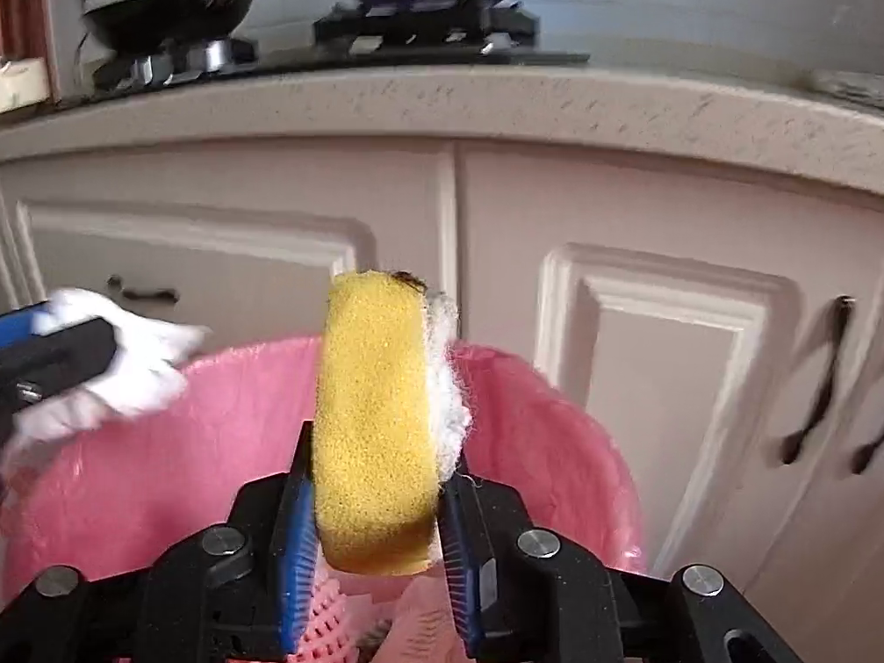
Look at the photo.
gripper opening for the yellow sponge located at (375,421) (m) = 0.03
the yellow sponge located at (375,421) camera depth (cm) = 10
